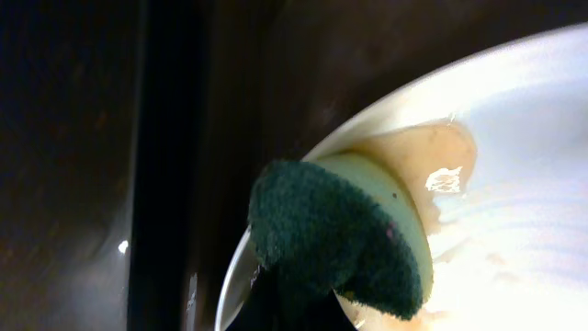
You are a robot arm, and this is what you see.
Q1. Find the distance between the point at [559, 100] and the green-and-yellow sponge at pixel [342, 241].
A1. 65 millimetres.

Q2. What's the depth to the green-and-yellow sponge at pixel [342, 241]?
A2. 76 millimetres.

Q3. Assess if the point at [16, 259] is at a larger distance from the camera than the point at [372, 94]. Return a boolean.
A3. True

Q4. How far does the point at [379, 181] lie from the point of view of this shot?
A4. 81 millimetres.

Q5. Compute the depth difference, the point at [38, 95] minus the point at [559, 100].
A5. 24 millimetres.

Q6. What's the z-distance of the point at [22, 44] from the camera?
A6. 94 millimetres.

